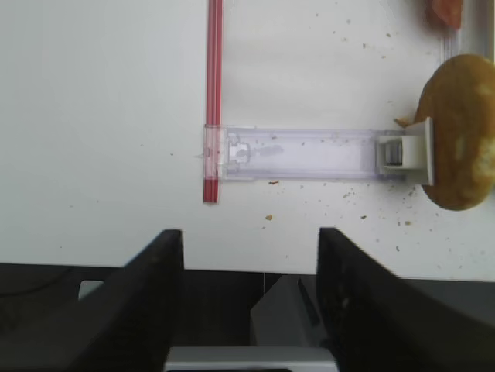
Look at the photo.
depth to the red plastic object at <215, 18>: 27.4cm
